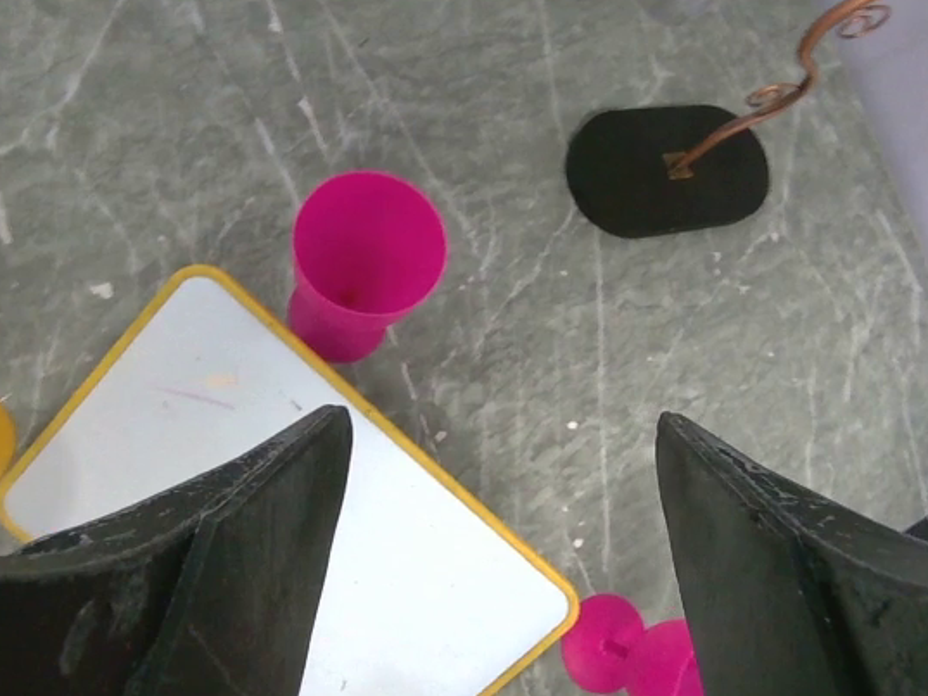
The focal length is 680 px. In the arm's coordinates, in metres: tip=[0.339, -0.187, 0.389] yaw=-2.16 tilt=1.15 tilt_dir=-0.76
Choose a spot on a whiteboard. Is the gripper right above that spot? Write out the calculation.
Whiteboard: pixel (438, 608)
Where the gripper would land: (335, 483)
Gap right in the image ≈ 0.053 m
Gap up in the image ≈ -0.075 m
Image right, in the arm's axes = (cos(yaw), sin(yaw)) = (cos(-2.16), sin(-2.16)) = (-0.556, -0.831)
Image up, in the arm's axes = (-sin(yaw), cos(yaw)) = (0.831, -0.556)
Move = gap right × image right + gap up × image up = 0.053 × (-0.556, -0.831) + (-0.075) × (0.831, -0.556) = (-0.092, -0.002) m
New position = tip + move = (0.339, -0.187) + (-0.092, -0.002) = (0.247, -0.189) m
Distance to move = √((-0.092)² + (-0.002)²) = 0.092 m
Lined up (within 0.02 m)? 0.092 ≥ 0.02, so no
